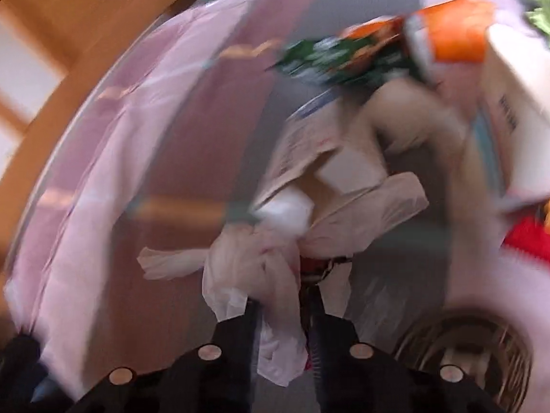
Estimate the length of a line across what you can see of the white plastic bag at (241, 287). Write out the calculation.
Actual size ≈ 4.6 cm
Opposite edges: (216, 318), (287, 235)
Size in pixels = √((287 - 216)² + (318 - 235)²) = 109 px
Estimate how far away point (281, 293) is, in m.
0.110
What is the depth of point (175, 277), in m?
0.209
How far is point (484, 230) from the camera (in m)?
0.142
